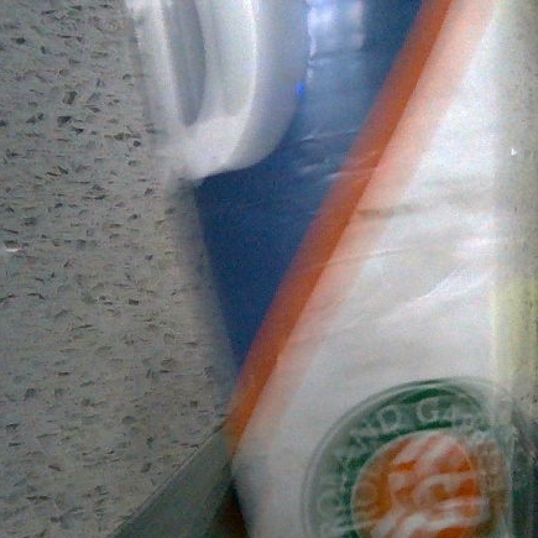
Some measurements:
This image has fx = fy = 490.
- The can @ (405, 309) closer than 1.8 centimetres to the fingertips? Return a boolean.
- false
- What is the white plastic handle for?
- It is normally used for carrying the item it is attached to.
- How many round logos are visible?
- There is one round logo visible.
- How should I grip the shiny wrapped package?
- Grip it gently but firmly so the plastic wrapping doesn't tear or slip.
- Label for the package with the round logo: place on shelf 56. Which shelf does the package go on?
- The package goes on shelf 56.
